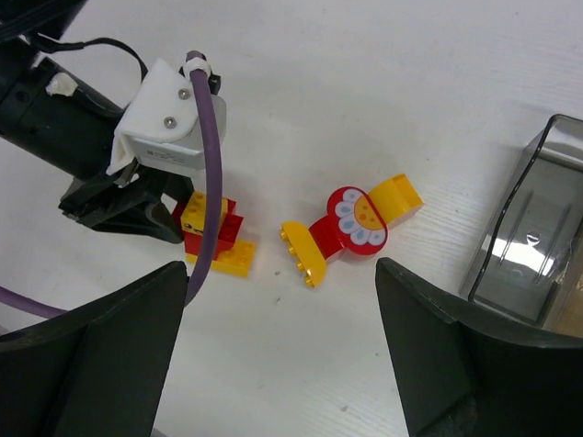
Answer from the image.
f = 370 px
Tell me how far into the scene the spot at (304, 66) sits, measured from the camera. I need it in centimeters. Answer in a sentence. The spot at (304, 66) sits 40.0 centimeters from the camera.
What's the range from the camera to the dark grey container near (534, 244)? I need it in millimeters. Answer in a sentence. The dark grey container near (534, 244) lies at roughly 318 millimeters from the camera.
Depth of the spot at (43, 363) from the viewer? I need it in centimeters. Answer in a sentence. The spot at (43, 363) lies at roughly 6.5 centimeters from the camera.
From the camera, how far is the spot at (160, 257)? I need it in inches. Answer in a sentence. The depth of the spot at (160, 257) is 16.2 inches.
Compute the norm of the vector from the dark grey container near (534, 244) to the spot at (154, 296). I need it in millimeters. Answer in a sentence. In the real scene, the dark grey container near (534, 244) and the spot at (154, 296) are separated by 329 millimeters, point to point.
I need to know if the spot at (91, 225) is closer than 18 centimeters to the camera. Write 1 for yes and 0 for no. 0
